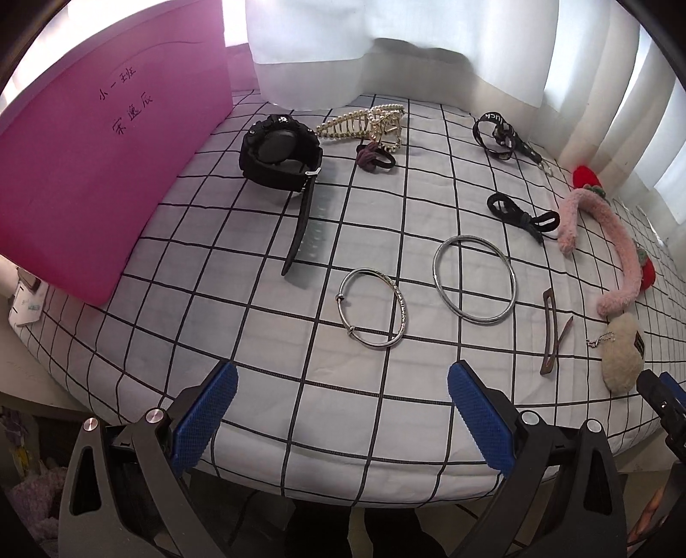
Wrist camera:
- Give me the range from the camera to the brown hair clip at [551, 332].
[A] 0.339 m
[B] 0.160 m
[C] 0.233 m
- B
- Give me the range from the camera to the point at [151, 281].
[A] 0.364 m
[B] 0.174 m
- B
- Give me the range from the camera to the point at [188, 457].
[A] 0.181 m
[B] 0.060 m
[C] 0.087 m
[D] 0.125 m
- B
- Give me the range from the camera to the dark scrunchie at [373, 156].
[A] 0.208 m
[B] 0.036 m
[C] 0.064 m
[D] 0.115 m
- A
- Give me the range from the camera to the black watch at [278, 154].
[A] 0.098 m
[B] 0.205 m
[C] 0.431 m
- B
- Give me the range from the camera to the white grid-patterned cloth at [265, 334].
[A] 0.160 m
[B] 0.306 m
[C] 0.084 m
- A
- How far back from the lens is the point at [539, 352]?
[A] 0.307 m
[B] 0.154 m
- B
